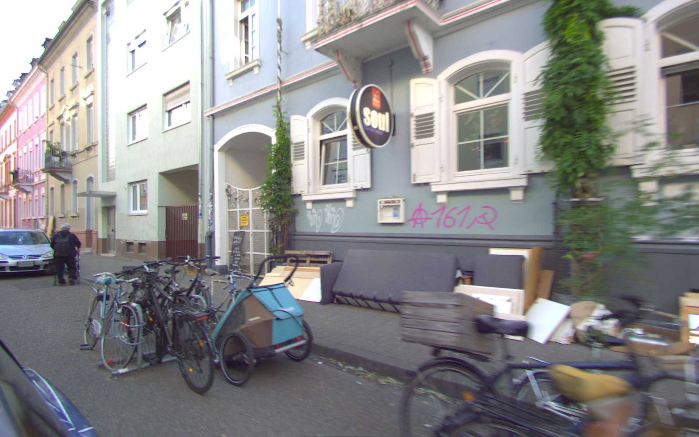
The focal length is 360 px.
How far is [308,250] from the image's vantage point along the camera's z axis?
7.74 meters

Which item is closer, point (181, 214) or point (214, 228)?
point (214, 228)

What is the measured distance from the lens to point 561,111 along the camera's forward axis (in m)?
4.30

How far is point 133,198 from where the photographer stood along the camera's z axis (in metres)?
14.8

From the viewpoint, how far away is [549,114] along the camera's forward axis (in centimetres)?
452

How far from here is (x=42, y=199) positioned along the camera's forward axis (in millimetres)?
24837

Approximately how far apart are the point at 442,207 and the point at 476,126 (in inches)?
52.2

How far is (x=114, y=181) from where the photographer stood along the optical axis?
15.5 m

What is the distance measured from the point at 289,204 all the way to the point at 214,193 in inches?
132

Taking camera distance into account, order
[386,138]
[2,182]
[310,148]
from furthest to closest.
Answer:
1. [2,182]
2. [310,148]
3. [386,138]

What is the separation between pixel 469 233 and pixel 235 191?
6.99 metres

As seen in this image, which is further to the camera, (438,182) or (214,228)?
(214,228)

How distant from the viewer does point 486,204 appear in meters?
5.40

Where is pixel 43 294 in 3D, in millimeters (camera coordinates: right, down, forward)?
(-6780, 1699, 8180)

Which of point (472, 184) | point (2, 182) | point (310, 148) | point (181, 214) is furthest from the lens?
point (2, 182)

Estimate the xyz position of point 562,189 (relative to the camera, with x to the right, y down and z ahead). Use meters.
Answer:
(2.85, -0.35, 4.74)

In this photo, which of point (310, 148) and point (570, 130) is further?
point (310, 148)

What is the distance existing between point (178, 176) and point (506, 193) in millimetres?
11786

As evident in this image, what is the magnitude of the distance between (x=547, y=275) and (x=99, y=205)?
18519 millimetres

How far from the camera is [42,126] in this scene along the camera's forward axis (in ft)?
81.3

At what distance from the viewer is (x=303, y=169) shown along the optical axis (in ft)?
26.0

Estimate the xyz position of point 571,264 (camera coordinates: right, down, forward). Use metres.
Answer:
(2.89, 0.59, 4.63)

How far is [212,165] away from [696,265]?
33.1ft
